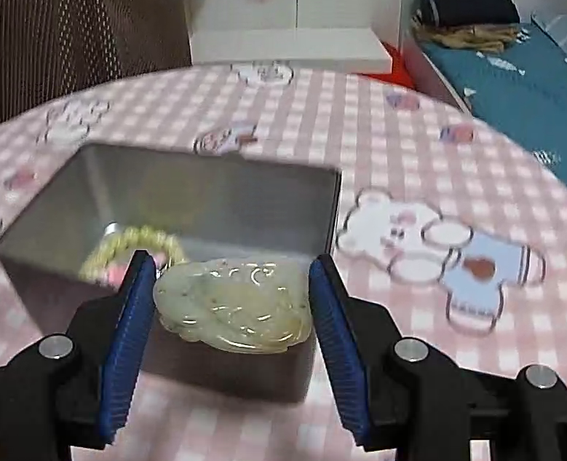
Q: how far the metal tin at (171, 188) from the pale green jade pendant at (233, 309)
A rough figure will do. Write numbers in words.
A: fourteen centimetres
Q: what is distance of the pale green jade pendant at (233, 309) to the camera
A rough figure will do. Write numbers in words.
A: twelve centimetres
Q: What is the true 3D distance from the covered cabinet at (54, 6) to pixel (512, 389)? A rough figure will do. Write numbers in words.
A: eighty-five centimetres
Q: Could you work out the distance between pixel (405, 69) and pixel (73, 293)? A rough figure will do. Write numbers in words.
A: one hundred forty-three centimetres
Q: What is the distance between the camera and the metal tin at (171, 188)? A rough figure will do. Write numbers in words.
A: twenty-four centimetres
